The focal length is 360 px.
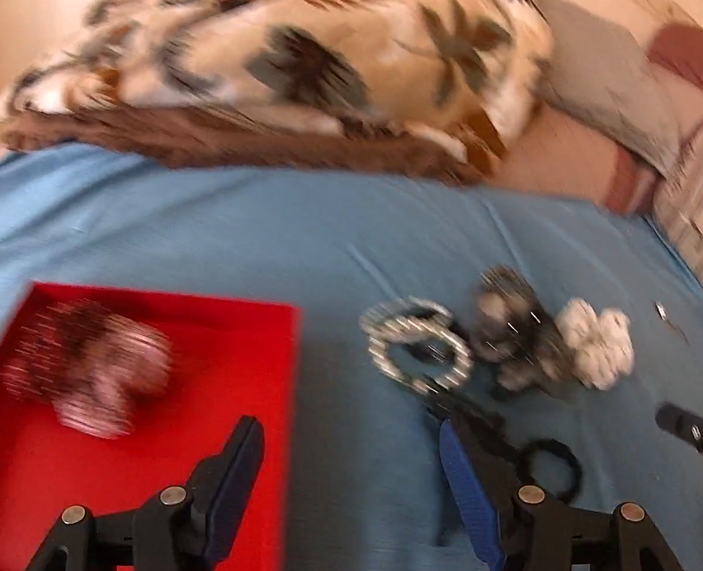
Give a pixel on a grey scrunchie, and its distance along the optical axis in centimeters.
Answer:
(509, 335), 23.9 centimeters

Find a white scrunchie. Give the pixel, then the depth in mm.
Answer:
(599,346), 266 mm

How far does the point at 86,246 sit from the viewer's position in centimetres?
29.4

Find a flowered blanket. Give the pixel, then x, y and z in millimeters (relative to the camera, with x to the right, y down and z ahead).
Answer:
(296, 51), at (-60, -266, 345)

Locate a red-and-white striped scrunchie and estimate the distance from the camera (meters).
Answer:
(84,376), 0.178 meters

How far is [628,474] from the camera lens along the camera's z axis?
8.01 inches

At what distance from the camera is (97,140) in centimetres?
39.7

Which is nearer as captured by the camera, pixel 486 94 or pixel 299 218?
pixel 299 218

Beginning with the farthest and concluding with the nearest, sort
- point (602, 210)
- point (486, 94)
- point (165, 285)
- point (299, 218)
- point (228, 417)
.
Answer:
1. point (602, 210)
2. point (486, 94)
3. point (299, 218)
4. point (165, 285)
5. point (228, 417)

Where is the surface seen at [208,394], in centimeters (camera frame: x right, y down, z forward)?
(-9.3, 6.8, 21.3)

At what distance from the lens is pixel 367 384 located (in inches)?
9.57

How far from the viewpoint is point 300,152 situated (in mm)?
437

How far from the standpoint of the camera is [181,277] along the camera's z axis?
28.7cm

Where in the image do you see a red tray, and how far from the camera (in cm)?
(237, 405), 21.2 cm

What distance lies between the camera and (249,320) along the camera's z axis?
0.806 ft

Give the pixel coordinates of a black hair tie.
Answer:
[551, 470]

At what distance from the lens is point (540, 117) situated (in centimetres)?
46.9

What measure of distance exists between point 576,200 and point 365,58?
16.83 inches

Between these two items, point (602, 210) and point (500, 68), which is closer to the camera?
point (500, 68)

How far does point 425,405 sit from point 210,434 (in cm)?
14.4

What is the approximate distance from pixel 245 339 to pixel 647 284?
528 millimetres

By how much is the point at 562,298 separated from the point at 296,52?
394 mm

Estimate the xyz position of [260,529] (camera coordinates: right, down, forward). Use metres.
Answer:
(-0.050, 0.130, 0.159)
